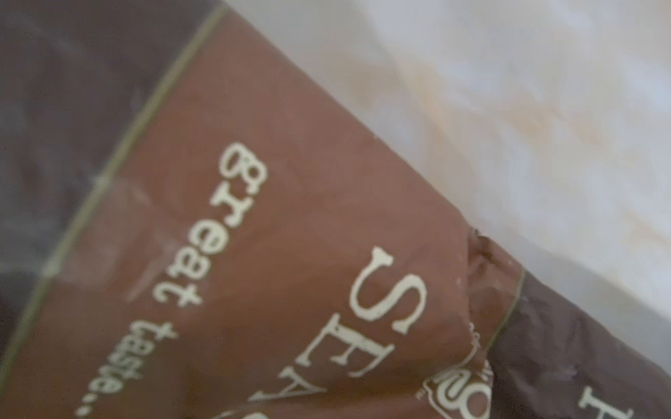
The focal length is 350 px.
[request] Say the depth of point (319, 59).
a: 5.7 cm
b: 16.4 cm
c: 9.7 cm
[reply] c
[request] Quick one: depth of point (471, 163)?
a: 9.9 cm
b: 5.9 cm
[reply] a
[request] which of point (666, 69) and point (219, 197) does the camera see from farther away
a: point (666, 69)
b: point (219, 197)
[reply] a
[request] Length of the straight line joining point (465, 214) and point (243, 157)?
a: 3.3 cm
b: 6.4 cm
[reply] b
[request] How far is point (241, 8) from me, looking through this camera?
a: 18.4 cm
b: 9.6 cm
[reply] b
